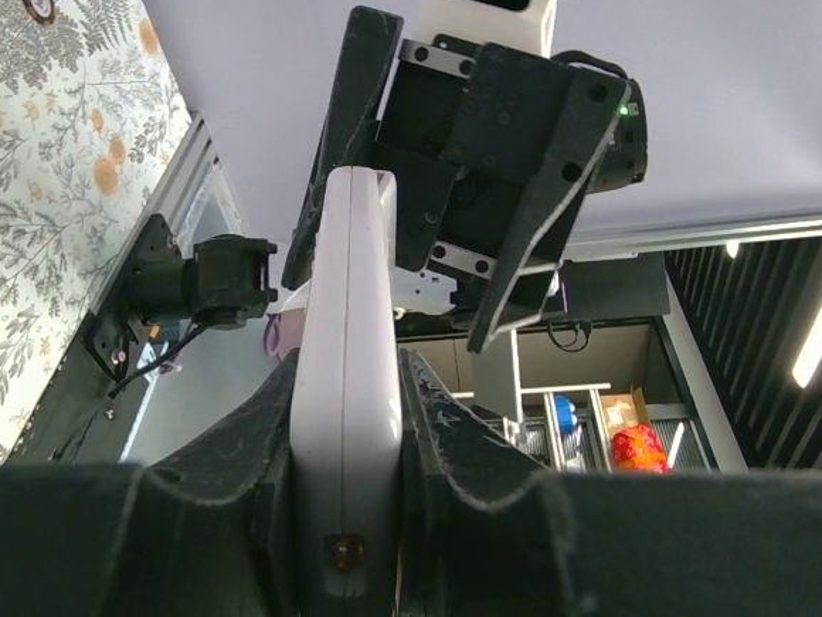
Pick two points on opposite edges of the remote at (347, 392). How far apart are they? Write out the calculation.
Actual span: about 1.6 cm
Opposite edges: (294, 392), (400, 392)
Span in the image = 400 - 294 = 106 px
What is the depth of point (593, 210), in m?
0.908
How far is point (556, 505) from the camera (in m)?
0.038
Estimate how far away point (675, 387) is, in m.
4.412
